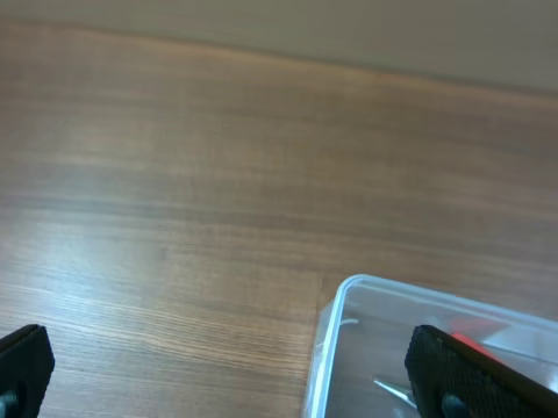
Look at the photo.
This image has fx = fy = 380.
How much does the wrist need to advance for the fingertips to be even with the container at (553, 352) (centimeters)? Leave out the unit. -> 19.8
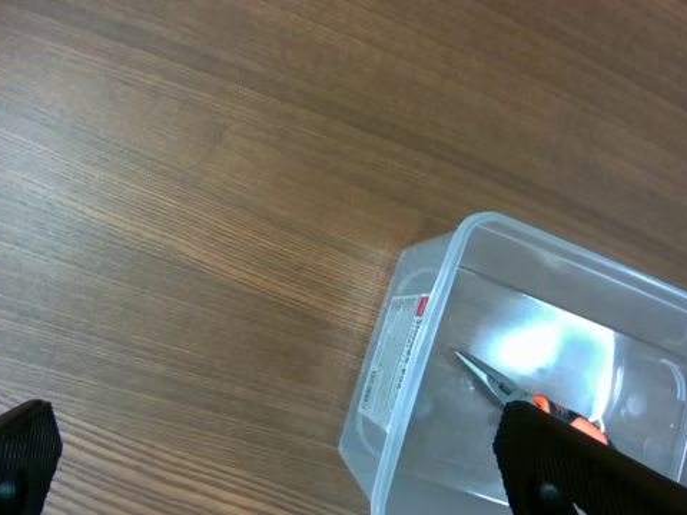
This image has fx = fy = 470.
How much does the wrist need to advance for the fingertips to be even with the container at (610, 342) (centimeters)? Leave out the unit. -> 23.9
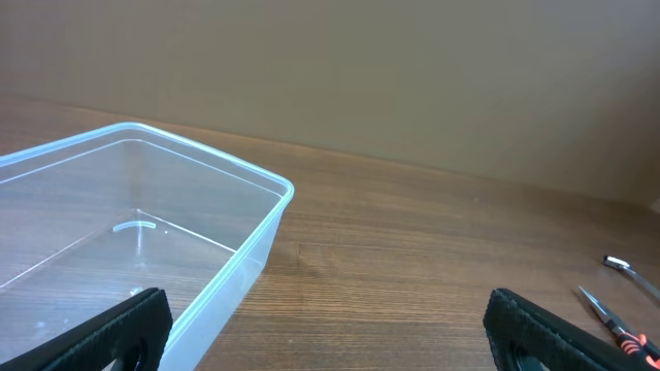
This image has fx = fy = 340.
How much does the wrist need to advance for the fingertips to be even with the pliers (centimeters)? Leave out the unit. -> 17.7
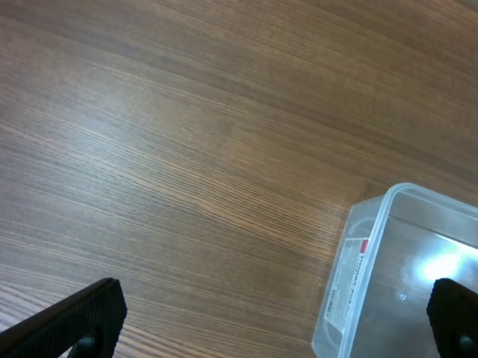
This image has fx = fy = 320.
How much does the wrist need to advance for the fingertips to be even with the container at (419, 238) (centimeters)? Leave out the unit. -> 23.3
